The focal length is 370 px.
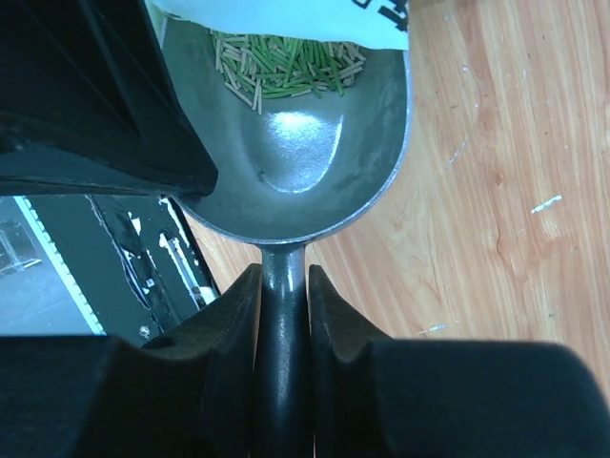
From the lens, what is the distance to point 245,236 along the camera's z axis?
115mm

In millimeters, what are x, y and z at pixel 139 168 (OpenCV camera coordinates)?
(-40, -14, 91)

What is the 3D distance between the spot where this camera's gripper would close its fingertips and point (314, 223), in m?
0.04

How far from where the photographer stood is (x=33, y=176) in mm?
75

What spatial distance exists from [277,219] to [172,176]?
4.2cm

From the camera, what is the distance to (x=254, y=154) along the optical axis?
0.487ft

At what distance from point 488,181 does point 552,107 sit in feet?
0.24

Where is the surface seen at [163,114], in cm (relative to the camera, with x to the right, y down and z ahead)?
(-4.1, -3.3, 10.9)

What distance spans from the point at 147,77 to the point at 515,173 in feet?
0.97

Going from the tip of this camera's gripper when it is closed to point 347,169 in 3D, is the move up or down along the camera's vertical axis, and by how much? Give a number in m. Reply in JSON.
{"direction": "up", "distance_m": 0.041}

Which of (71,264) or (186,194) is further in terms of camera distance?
(71,264)

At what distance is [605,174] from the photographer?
300 millimetres

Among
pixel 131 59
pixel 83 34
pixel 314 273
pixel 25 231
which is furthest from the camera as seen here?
pixel 25 231

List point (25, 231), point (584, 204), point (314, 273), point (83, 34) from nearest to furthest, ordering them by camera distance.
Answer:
point (83, 34) → point (314, 273) → point (584, 204) → point (25, 231)

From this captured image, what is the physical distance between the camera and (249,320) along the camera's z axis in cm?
9.3

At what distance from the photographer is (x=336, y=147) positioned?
147mm

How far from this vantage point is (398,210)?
0.32 metres

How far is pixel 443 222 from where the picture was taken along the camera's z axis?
0.32 m

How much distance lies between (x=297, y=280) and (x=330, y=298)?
0.054 ft

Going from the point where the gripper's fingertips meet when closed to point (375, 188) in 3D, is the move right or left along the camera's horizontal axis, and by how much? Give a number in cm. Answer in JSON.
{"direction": "right", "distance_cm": 3.0}

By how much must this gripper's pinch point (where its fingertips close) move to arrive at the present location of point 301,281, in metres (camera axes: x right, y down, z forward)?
(0.006, -0.002, -0.031)

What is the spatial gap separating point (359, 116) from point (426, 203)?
0.19 metres

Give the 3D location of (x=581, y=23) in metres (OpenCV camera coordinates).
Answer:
(0.206, -0.149, 0.270)

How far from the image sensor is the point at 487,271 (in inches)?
12.92

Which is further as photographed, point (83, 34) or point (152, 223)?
point (152, 223)

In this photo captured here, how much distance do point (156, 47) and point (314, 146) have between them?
6.7cm

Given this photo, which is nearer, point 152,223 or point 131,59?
point 131,59
